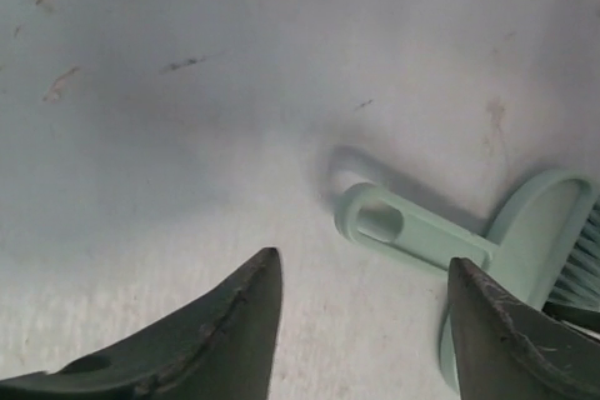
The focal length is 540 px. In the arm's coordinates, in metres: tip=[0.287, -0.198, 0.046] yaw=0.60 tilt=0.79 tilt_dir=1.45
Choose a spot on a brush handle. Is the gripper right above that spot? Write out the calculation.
Brush handle: pixel (394, 226)
Going straight down, the gripper lands at: (299, 227)
Gap right in the image ≈ 0.040 m
Gap up in the image ≈ -0.008 m
Image right, in the arm's axes = (cos(yaw), sin(yaw)) = (cos(0.60), sin(0.60)) = (0.825, 0.565)
Image up, in the arm's axes = (-sin(yaw), cos(yaw)) = (-0.565, 0.825)
Move = gap right × image right + gap up × image up = 0.040 × (0.825, 0.565) + (-0.008) × (-0.565, 0.825) = (0.038, 0.016) m
Target = tip + move = (0.287, -0.198) + (0.038, 0.016) = (0.325, -0.182) m
Length of the move = √(0.038² + 0.016²) = 0.041 m
Lined up (within 0.02 m)? 0.041 ≥ 0.02, so no
